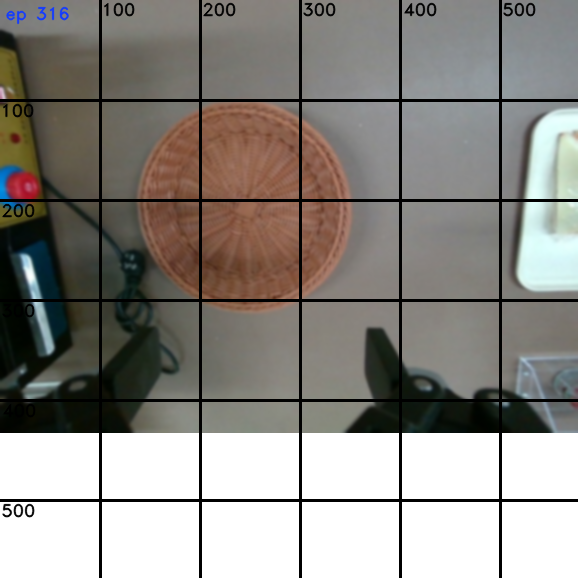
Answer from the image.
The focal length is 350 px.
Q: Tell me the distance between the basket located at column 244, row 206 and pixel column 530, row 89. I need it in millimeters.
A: 427 mm
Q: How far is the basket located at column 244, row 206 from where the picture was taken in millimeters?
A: 515 mm
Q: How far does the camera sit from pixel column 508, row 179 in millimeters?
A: 503 mm
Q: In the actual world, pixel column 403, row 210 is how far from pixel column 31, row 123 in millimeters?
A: 567 mm
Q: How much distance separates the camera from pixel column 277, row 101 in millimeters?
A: 493 mm
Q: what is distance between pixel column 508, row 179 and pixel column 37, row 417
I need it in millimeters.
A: 570 mm
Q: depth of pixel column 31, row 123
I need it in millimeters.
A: 516 mm
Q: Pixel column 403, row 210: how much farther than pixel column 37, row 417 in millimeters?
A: 422 mm
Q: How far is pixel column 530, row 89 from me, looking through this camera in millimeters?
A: 475 mm
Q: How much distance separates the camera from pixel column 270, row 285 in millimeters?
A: 525 mm
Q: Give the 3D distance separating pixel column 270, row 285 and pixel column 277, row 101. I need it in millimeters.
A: 268 mm
